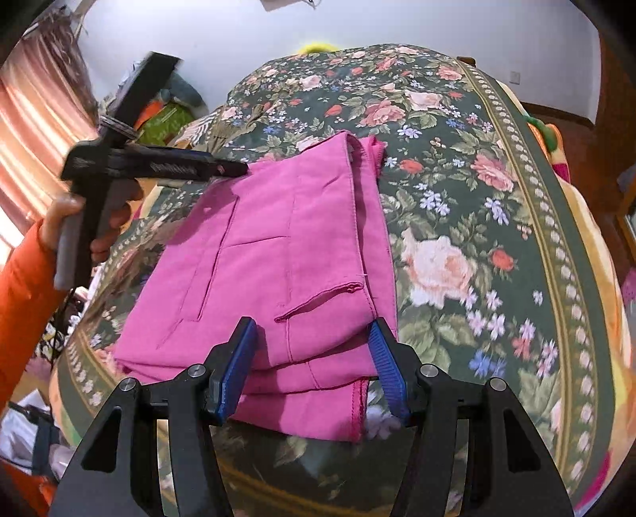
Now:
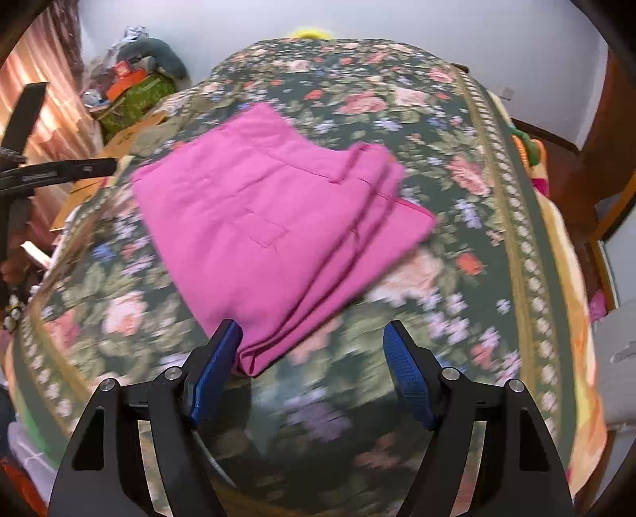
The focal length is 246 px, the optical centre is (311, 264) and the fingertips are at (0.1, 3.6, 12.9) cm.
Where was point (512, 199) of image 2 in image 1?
[536, 190]
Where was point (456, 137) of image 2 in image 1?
[476, 135]
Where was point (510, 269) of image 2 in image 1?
[542, 260]
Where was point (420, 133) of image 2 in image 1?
[441, 137]
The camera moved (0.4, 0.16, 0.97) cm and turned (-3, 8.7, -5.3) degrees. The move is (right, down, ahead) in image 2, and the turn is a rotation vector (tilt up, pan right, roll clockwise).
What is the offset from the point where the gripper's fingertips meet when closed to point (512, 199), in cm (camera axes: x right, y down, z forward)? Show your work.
Same point in image 1: (536, 190)
Lens distortion: too large to triangulate
Depth by eye ≈ 17.3 cm
Right of the camera ≈ 19.7 cm
Down from the camera ≈ -6.3 cm
Offset = (right, down, depth) - fingertips = (19.7, -6.3, 17.3) - (0.1, 3.6, 12.9) = (19.6, -9.9, 4.4) cm
Between the fingers? no
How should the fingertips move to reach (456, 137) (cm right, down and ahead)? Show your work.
Same point in image 1: (476, 135)
Lens distortion: too large to triangulate
Depth by eye ≈ 22.3 cm
Right of the camera ≈ 17.2 cm
Down from the camera ≈ -15.0 cm
Offset = (right, down, depth) - fingertips = (17.2, -15.0, 22.3) - (0.1, 3.6, 12.9) = (17.1, -18.6, 9.4) cm
Between the fingers? no
